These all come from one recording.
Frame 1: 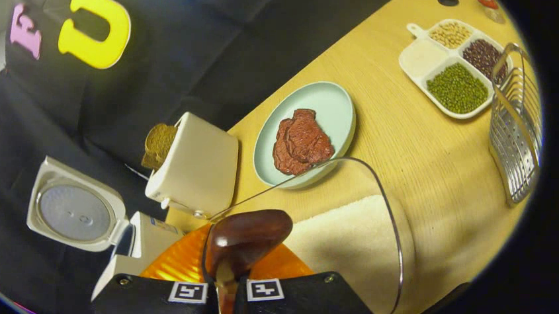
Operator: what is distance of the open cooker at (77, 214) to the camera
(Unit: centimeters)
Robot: 30 cm
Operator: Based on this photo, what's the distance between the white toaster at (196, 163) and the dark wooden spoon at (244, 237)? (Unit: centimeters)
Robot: 34 cm
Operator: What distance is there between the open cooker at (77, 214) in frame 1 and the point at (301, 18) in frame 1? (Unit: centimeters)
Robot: 74 cm
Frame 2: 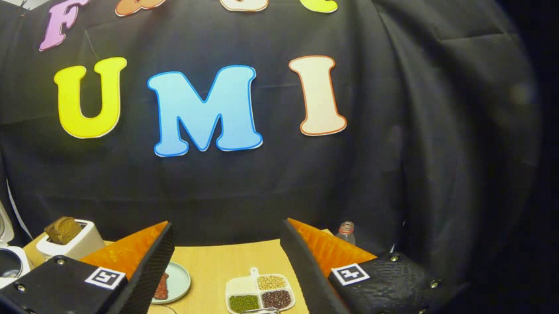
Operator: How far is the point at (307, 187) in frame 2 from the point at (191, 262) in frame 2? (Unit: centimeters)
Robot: 47 cm
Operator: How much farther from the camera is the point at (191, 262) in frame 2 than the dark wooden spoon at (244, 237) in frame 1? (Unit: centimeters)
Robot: 46 cm
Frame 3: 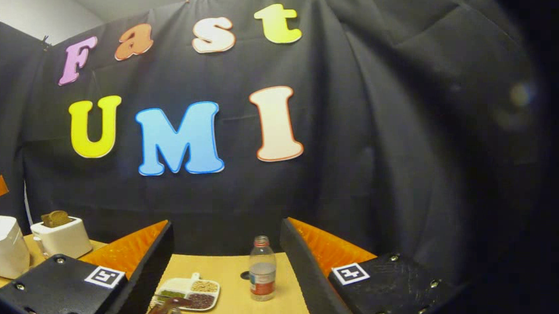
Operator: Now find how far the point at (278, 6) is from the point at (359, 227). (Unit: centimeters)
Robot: 118 cm
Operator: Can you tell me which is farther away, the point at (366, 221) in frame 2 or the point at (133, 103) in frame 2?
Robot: The point at (366, 221) in frame 2
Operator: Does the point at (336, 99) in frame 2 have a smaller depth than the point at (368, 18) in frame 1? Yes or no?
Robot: No
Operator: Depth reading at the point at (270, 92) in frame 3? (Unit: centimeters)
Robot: 79 cm
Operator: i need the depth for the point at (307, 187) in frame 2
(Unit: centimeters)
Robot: 74 cm
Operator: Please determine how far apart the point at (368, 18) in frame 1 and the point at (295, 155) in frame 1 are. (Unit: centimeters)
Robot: 42 cm
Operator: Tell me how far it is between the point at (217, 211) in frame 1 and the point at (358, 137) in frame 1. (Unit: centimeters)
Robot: 30 cm
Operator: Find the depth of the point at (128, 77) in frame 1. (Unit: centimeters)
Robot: 49 cm
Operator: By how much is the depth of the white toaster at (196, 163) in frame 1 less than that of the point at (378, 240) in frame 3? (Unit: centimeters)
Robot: 25 cm
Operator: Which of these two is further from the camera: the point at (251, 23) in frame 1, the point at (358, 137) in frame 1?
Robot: The point at (251, 23) in frame 1
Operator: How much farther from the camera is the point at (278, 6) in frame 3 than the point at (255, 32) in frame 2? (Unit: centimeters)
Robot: 22 cm
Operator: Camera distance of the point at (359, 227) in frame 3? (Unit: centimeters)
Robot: 70 cm
